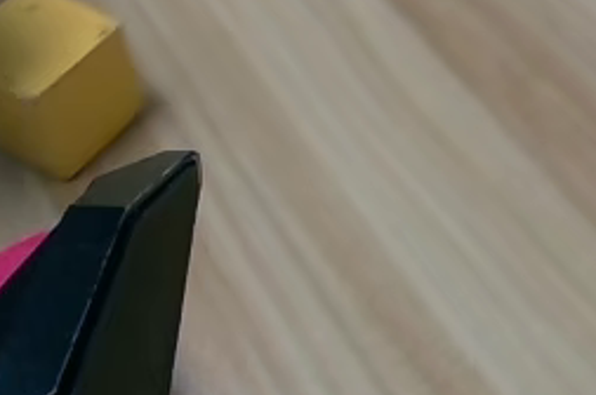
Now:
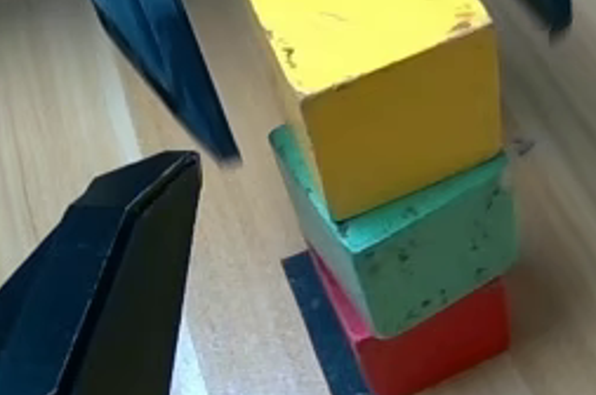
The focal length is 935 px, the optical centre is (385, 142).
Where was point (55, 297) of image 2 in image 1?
on the gripper
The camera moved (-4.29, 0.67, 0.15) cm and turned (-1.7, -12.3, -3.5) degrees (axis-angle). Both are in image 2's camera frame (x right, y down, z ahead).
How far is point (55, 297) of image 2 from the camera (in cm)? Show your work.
In image 1: it moves with the camera, so can't triangulate
Depth: about 9.0 cm
